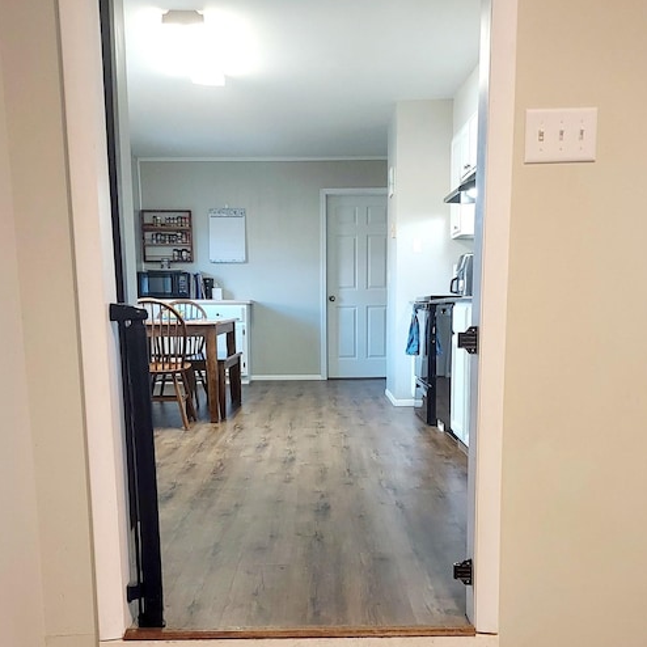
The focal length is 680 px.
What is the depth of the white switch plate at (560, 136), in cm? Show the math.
Edges: (524, 136), (597, 136)
True size ≈ 15.0 cm
Size in pixels = 597 - 524 = 73 px
Depth = focal length * true size / size in pixels = 680 * 15.0 / 73 = 139.7 cm
